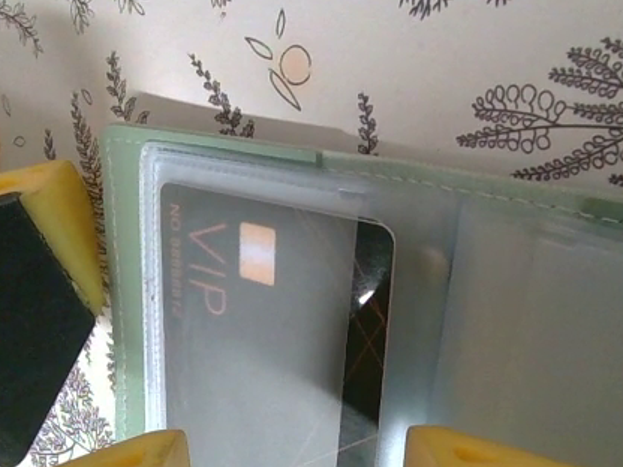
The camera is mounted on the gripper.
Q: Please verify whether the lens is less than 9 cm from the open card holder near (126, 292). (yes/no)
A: No.
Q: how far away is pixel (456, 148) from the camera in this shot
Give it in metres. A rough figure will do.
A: 0.09 m.
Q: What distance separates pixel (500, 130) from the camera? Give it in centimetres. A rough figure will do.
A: 9 cm.
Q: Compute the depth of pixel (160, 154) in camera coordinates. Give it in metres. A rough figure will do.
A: 0.13 m.
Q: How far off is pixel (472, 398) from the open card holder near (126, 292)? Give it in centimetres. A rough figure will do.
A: 9 cm.
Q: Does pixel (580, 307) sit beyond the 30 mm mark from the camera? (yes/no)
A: Yes.
